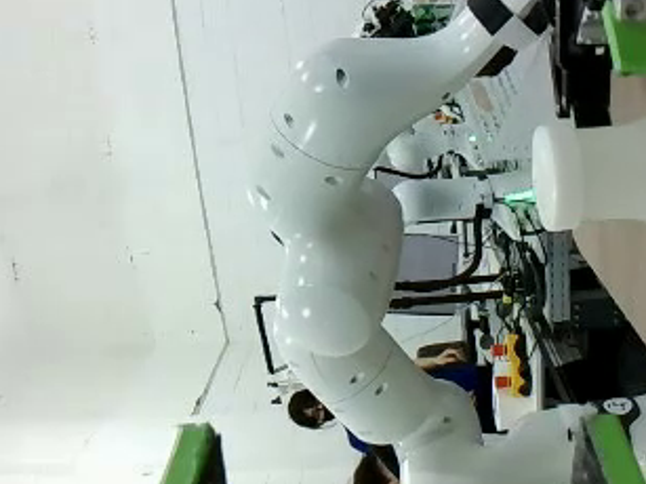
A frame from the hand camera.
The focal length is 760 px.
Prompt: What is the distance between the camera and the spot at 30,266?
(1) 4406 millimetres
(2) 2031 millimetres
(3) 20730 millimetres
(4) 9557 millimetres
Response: 1

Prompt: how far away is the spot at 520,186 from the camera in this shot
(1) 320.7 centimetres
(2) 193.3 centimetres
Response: 2

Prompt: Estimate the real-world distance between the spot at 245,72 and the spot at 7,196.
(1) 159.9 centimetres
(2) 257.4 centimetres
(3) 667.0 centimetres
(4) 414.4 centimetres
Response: 1

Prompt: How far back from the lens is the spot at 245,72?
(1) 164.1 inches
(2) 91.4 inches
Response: 1

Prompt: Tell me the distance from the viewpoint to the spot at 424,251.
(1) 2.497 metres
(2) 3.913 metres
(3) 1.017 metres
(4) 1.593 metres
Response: 1

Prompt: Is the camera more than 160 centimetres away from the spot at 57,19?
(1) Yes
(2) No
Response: 1

